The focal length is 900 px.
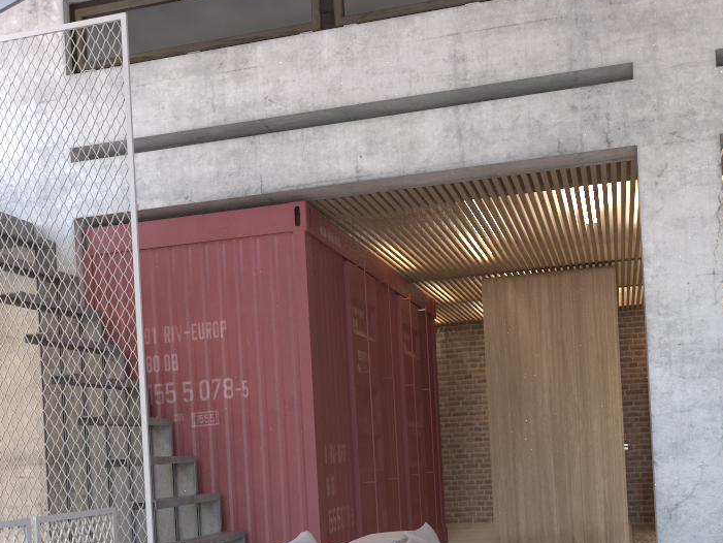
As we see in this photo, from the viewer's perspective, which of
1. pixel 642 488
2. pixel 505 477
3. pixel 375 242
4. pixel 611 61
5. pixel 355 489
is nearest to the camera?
pixel 611 61

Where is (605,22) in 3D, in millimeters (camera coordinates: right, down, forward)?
(1663, -1654, 6537)

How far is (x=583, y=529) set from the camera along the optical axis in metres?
9.60

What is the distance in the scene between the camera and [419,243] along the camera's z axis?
29.4 ft

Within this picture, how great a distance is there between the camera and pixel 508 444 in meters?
10.0

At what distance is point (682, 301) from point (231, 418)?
3.40 metres

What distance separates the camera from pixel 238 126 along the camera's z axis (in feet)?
23.9

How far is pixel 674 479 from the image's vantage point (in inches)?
230

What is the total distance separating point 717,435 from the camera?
5817 mm

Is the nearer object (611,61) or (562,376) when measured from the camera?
(611,61)

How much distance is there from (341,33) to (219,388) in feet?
9.08

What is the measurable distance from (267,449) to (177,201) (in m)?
2.02

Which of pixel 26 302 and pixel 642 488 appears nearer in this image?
pixel 26 302

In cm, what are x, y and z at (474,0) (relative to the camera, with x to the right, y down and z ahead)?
(81, -188, 691)

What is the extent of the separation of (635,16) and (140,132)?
3.73 metres

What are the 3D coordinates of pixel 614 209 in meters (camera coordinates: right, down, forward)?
(2.17, -0.52, 7.94)

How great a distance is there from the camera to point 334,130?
697 cm

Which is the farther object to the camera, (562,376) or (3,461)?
(562,376)

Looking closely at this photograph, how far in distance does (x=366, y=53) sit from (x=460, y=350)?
8.03 metres

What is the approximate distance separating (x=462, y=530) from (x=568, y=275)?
14.7ft

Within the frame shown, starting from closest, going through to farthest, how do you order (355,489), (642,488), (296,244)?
(296,244)
(355,489)
(642,488)

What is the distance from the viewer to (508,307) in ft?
33.8

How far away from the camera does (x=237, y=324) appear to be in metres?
7.05
